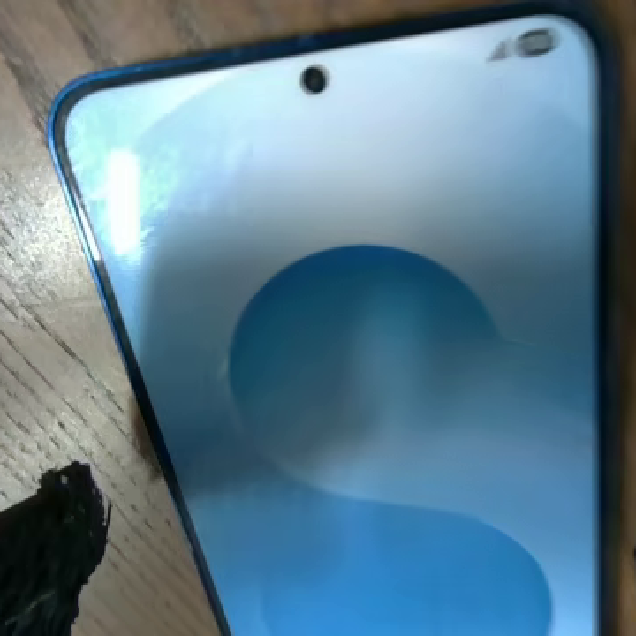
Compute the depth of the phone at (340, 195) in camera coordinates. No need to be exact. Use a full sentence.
The camera sees the phone at (340, 195) at a depth of 85 millimetres.
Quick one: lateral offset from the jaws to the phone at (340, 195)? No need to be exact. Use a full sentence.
In the left-right direction, the phone at (340, 195) is displaced from the claw by 3 millimetres left.
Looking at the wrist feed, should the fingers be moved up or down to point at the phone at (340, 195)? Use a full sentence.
To aim directly at the phone at (340, 195), the end effector must shift, in its own camera frame, up.
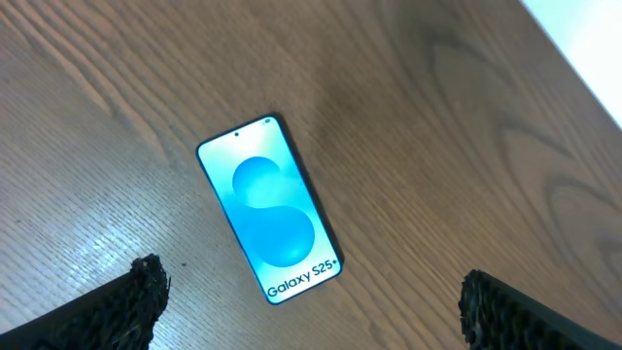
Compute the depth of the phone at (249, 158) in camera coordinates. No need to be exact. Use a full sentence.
The camera sees the phone at (249, 158) at a depth of 270 millimetres.
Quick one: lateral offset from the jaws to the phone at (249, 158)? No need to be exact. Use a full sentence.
In the left-right direction, the phone at (249, 158) is displaced from the claw by 54 millimetres left.
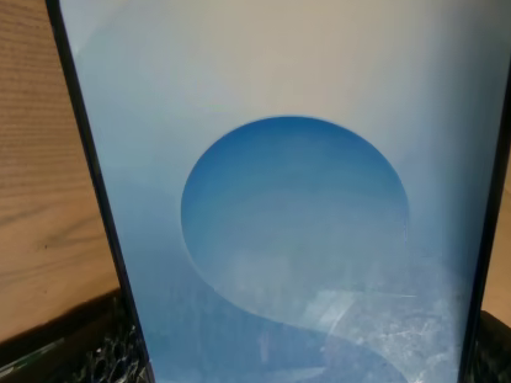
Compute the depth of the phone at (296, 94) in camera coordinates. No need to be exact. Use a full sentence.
The camera sees the phone at (296, 94) at a depth of 69 millimetres.
